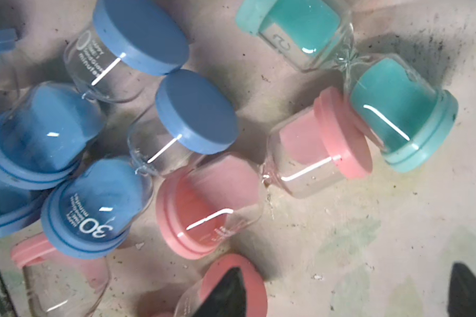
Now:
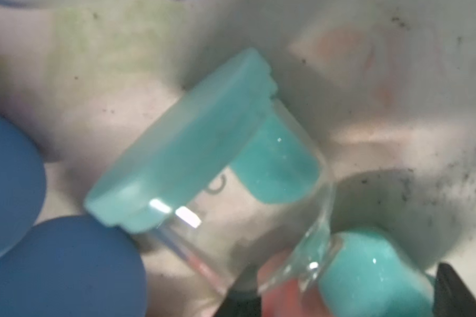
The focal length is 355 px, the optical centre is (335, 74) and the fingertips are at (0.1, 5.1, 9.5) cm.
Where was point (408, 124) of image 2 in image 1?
[393, 4]
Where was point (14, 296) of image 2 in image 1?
[178, 91]
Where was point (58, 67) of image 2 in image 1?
out of view
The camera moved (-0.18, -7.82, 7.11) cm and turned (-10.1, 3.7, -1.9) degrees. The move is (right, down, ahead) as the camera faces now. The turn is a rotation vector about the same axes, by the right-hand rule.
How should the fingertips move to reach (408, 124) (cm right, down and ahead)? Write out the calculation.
Same point in image 1: (393, 4)
Lens distortion: small
With the camera's turn undone = (393, 4) rotated by (10.1, -3.7, 1.9) degrees = (375, -61)
Disparity in y = -61 - 124 = -185 px
Pixels from centre = -61 - 74 = -135 px
Depth = (focal length * move down - pixels from centre * move ahead) / disparity = (355 * (-7.82) - (-135) * 7.11) / (-185) = (-2776.1 - (-959.85)) / (-185) = -1816.25 / (-185) = 9.8 cm
Right of the camera = (x - centre x) * depth / focal length = (408 - 335) * 9.8 / 355 = 2.0 cm
Down from the camera = (y - centre y) * depth / focal length = (124 - 74) * 9.8 / 355 = 1.4 cm
Offset = (right, down, depth) - fingertips = (2.0, 1.4, 9.8) - (0.1, 5.1, 9.5) = (1.9, -3.7, 0.3) cm
Between the fingers? no
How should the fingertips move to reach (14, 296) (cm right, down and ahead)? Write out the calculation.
Same point in image 1: (178, 91)
Lens distortion: small
With the camera's turn undone = (178, 91) rotated by (10.1, -3.7, 1.9) degrees = (149, 22)
Disparity in y = 22 - 296 = -274 px
Pixels from centre = 22 - 74 = -52 px
Depth = (focal length * move down - pixels from centre * move ahead) / disparity = (355 * (-7.82) - (-52) * 7.11) / (-274) = (-2776.1 - (-369.72)) / (-274) = -2406.38 / (-274) = 8.8 cm
Right of the camera: about -8.0 cm
Down from the camera: about 5.2 cm
Offset = (right, down, depth) - fingertips = (-8.0, 5.2, 8.8) - (0.1, 5.1, 9.5) = (-8.1, 0.1, -0.7) cm
Between the fingers? no
